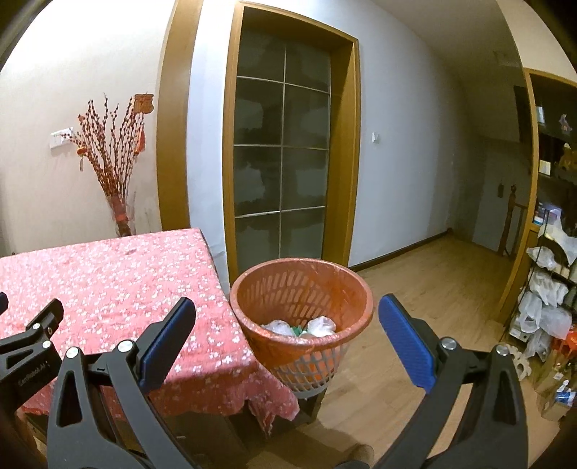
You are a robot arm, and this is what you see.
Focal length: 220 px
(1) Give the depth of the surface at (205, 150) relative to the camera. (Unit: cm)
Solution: 106.9
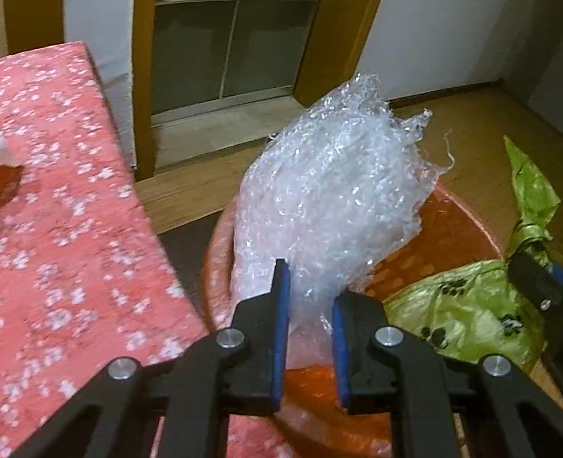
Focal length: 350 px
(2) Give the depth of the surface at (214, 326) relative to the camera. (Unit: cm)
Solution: 20.9
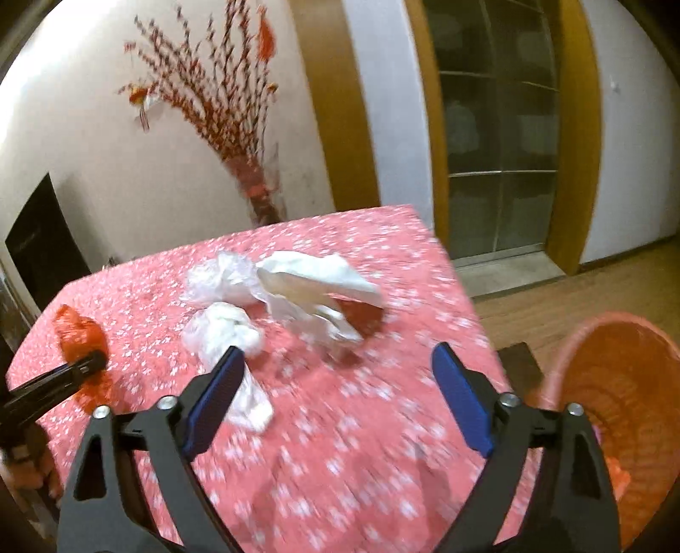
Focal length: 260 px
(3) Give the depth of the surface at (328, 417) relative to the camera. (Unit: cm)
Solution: 17.2
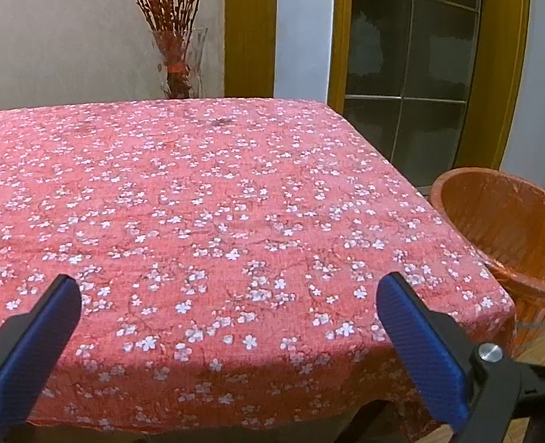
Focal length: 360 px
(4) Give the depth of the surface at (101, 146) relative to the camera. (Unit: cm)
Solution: 46.2
